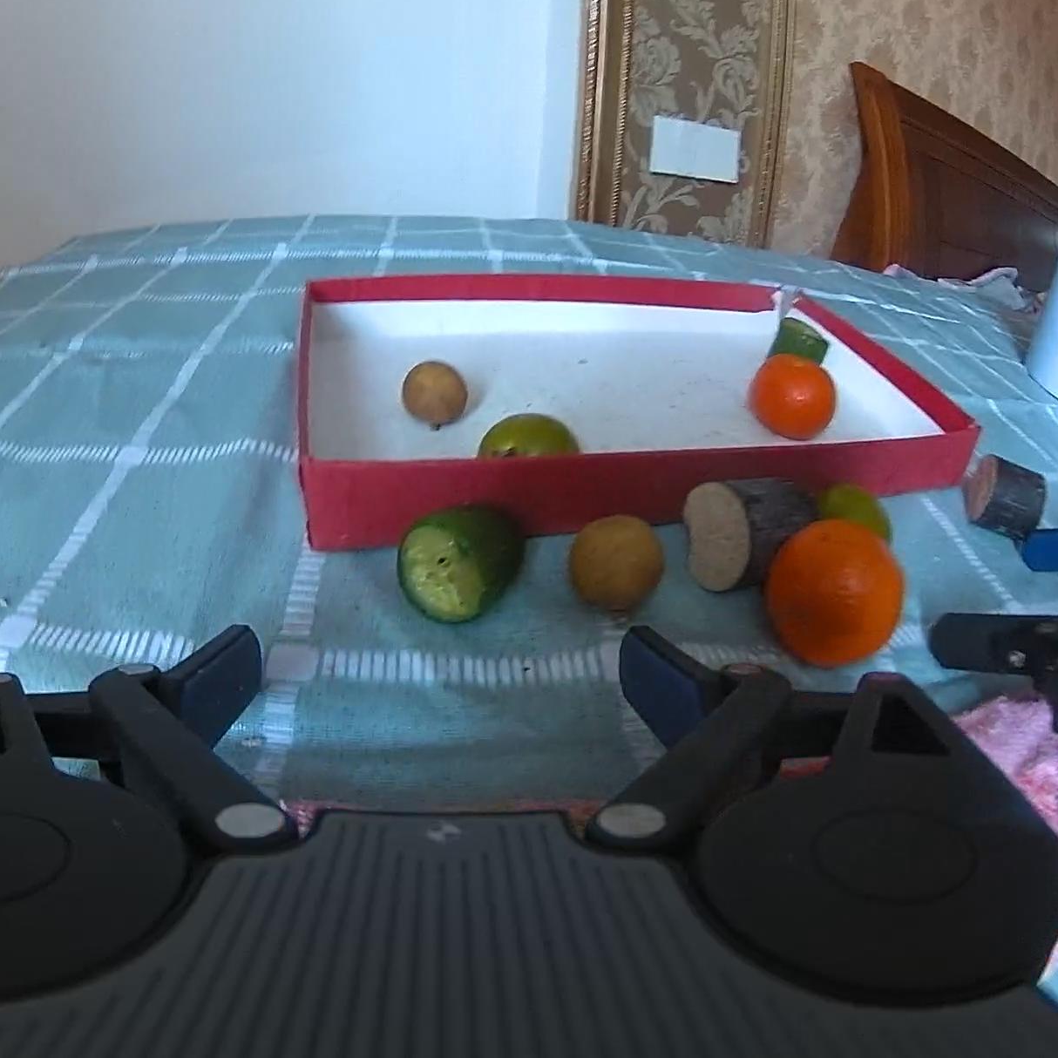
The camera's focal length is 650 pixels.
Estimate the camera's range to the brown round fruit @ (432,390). 26 centimetres
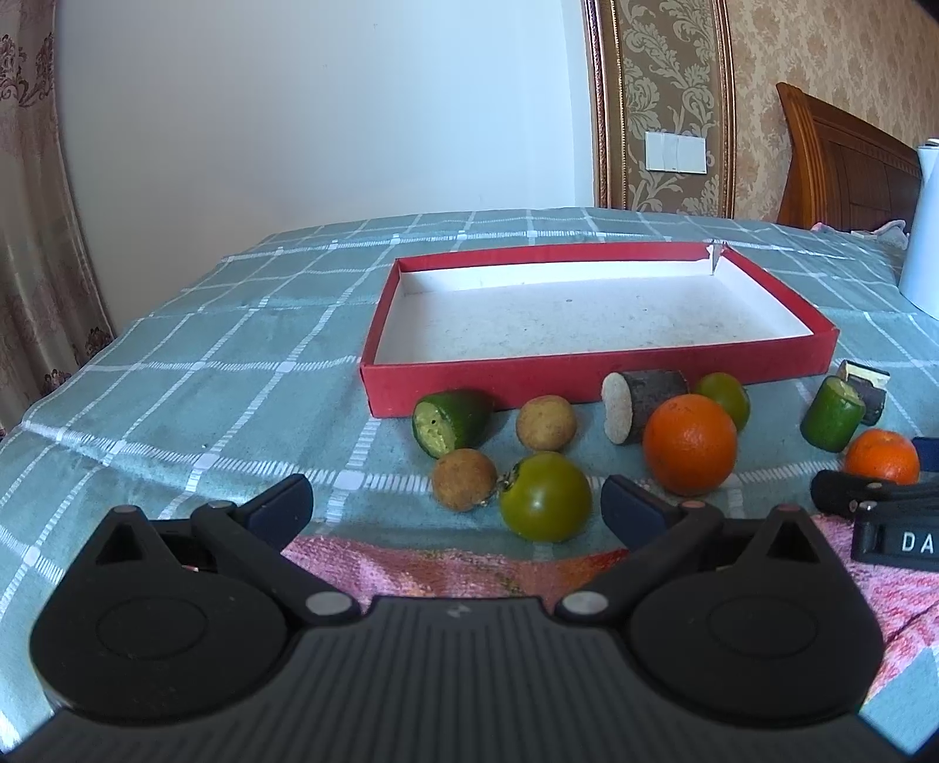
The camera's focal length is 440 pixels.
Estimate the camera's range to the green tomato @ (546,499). 15 centimetres
